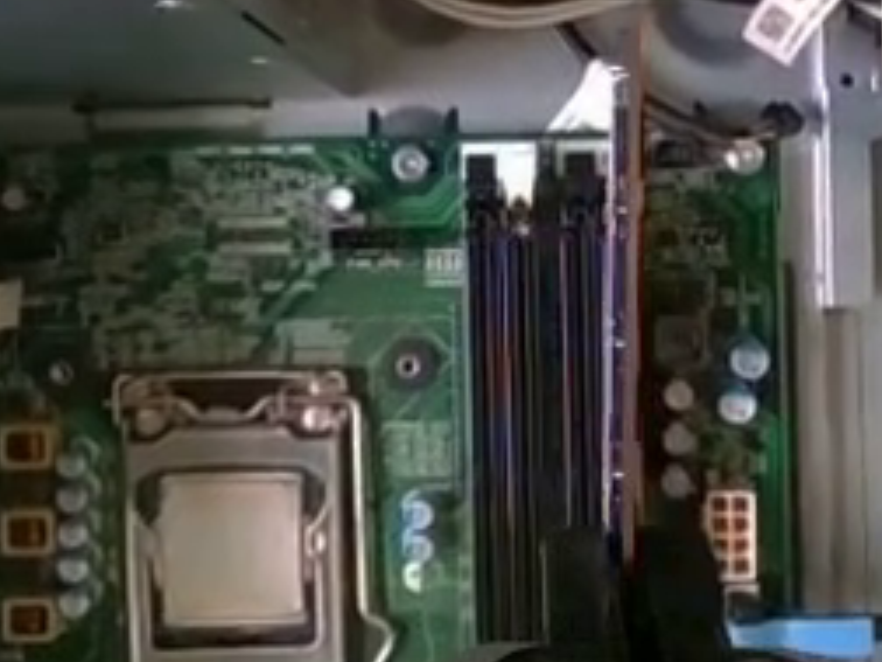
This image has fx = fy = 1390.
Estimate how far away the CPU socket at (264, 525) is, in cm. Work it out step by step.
Physical size ≈ 4.9 cm
Endpoints: (129, 534), (359, 519)
Size in the image = sqrt((359 - 129)^2 + (534 - 519)^2) = 230 px
Distance from the camera = focal length * physical size / size in the image = 1390 * 4.9 / 230 = 29.6 cm
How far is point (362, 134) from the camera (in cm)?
30.7
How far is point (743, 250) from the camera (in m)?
0.300
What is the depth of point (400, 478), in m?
0.298
